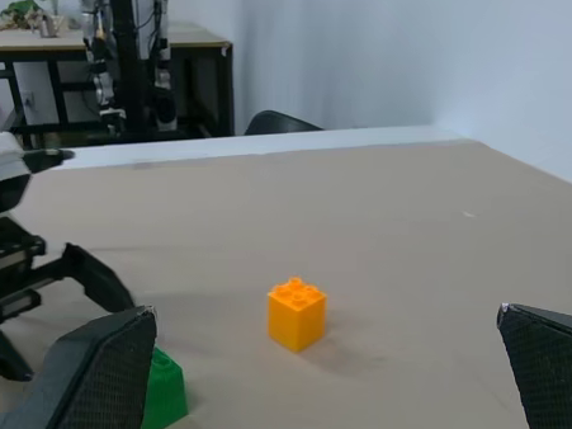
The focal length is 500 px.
Looking at the yellow-orange cube at (x=296, y=302), how wide is it, in m? Answer in a sentence.
Answer:
The yellow-orange cube at (x=296, y=302) is approximately 0.039 m in width.
Kindly provide the distance between the yellow-orange cube at (x=296, y=302) and the green cube at (x=166, y=404). Give it in m. Answer in a sentence.
Answer:
The real-world distance between the yellow-orange cube at (x=296, y=302) and the green cube at (x=166, y=404) is approximately 0.106 m.
Estimate how far from the lens the yellow-orange cube at (x=296, y=302) is. Give it in m. Answer in a sentence.
Answer:
The yellow-orange cube at (x=296, y=302) has a depth from the camera of 0.330 m.
Tell me the distance from the viewpoint to the green cube at (x=166, y=404). Give it in m. Answer in a sentence.
Answer:
From the viewpoint of this photo, the green cube at (x=166, y=404) is 0.274 m away.
